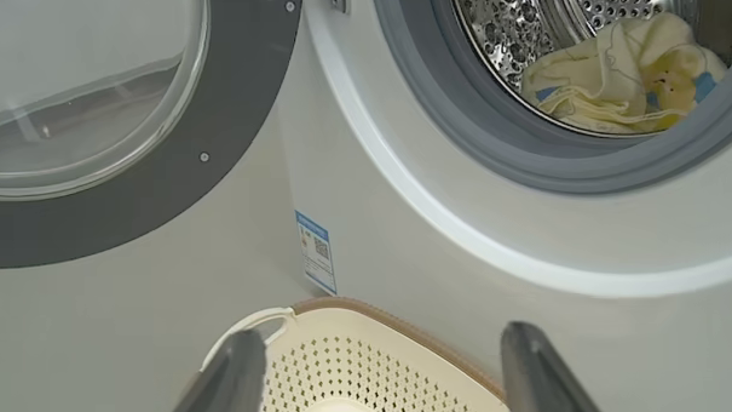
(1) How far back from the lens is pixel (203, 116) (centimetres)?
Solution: about 50.8 cm
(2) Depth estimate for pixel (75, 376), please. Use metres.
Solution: about 0.722 m
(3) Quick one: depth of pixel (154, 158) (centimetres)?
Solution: about 50.0 cm
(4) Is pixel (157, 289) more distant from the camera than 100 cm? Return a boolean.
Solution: false
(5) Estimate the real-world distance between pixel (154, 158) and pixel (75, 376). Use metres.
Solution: about 0.379 m
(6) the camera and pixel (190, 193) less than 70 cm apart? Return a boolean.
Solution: true
